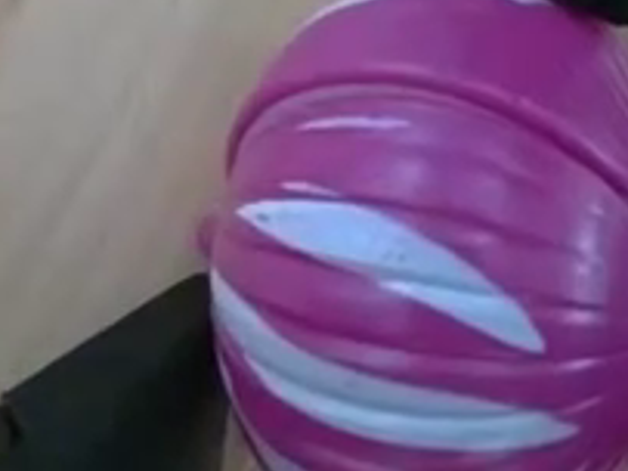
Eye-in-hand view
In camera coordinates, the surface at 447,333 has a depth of 2.9 inches.
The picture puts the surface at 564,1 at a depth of 3.3 inches.
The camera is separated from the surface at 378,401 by 3.0 inches.
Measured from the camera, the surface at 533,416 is 3.0 inches away.
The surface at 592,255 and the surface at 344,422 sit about 0.9 inches from each other.
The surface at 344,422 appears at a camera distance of 3.1 inches.
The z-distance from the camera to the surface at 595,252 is 3.0 inches.
